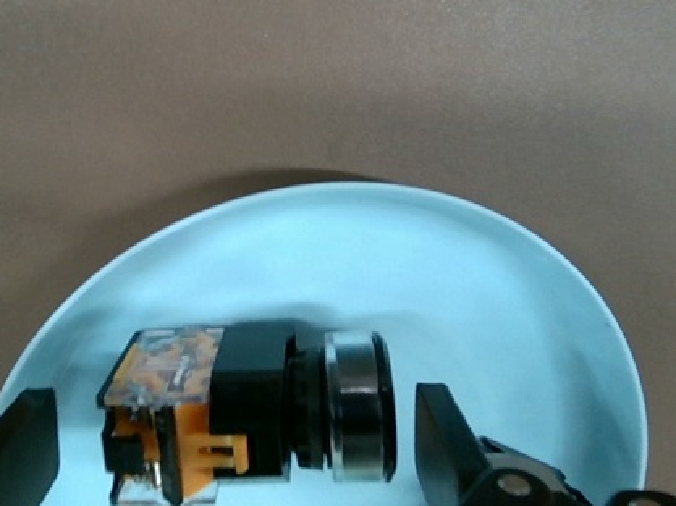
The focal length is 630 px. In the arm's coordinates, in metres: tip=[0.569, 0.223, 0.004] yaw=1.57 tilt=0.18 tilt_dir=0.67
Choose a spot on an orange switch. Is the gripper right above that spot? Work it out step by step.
Orange switch: pixel (243, 417)
Where the gripper would land: (239, 400)
Offset right in the picture ≈ 0.000 m
Offset up in the picture ≈ 0.011 m (as if seen from straight overhead; perspective puts the point's pixel below the landing spot)
Picture right, in the arm's axes = (cos(yaw), sin(yaw)) = (cos(1.57), sin(1.57)) = (0.001, 1.000)
Picture up, in the arm's axes = (-sin(yaw), cos(yaw)) = (-1.000, 0.001)
Move = offset right × picture right + offset up × picture up = 0.000 × (0.001, 1.000) + 0.011 × (-1.000, 0.001) = (-0.011, 0.000) m
Goal = tip + move = (0.569, 0.223) + (-0.011, 0.000) = (0.558, 0.223) m
Length of the move = √((-0.011)² + 0.000²) = 0.011 m
Lined up (within 0.02 m)? 0.011 < 0.02, so yes
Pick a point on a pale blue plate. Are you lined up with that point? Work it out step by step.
Pale blue plate: pixel (484, 286)
Where the gripper would land: (239, 400)
Offset right in the picture ≈ 0.071 m
Offset up in the picture ≈ 0.022 m
Picture right, in the arm's axes = (cos(yaw), sin(yaw)) = (cos(1.57), sin(1.57)) = (0.001, 1.000)
Picture up, in the arm's axes = (-sin(yaw), cos(yaw)) = (-1.000, 0.001)
Move = offset right × picture right + offset up × picture up = 0.071 × (0.001, 1.000) + 0.022 × (-1.000, 0.001) = (-0.022, 0.071) m
Goal = tip + move = (0.569, 0.223) + (-0.022, 0.071) = (0.547, 0.294) m
Length of the move = √((-0.022)² + 0.071²) = 0.074 m
Lined up (within 0.02 m)? 0.074 ≥ 0.02, so no
